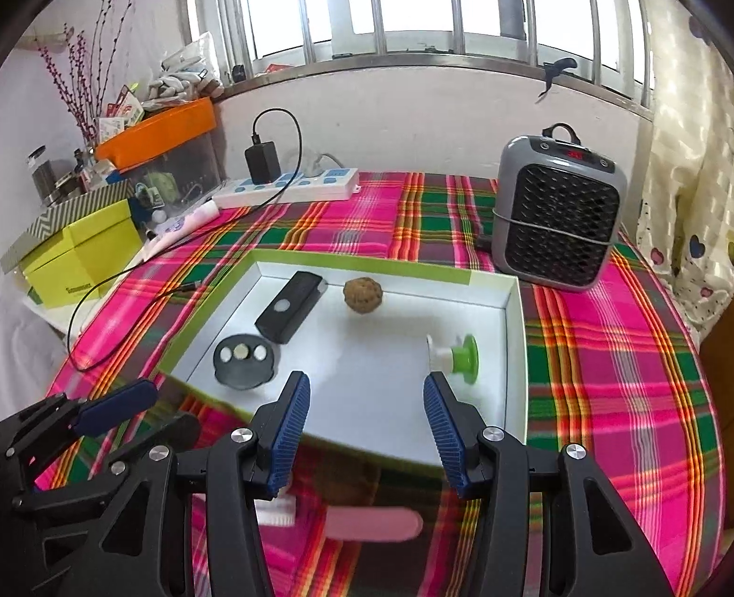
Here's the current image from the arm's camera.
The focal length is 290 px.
the walnut at (363, 295) distance to camera ... 22 centimeters.
pixel (447, 262) distance to camera ... 27 centimeters.
the power strip at (294, 190) distance to camera ... 40 centimeters.
the grey heater at (558, 215) distance to camera ... 19 centimeters.
pixel (227, 171) distance to camera ... 59 centimeters.
